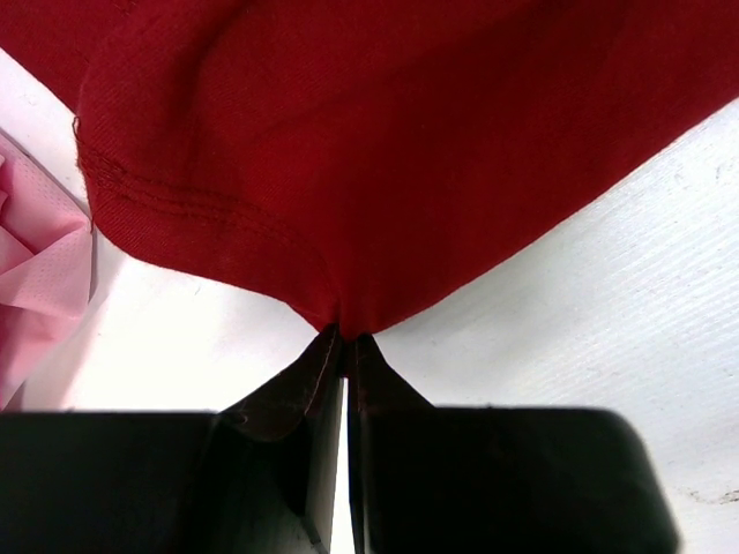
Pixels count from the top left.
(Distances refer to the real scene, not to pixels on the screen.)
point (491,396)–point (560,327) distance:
4 cm.
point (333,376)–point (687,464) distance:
14 cm.
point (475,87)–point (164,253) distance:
10 cm.
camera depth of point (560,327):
14 cm.
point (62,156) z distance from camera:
14 cm.
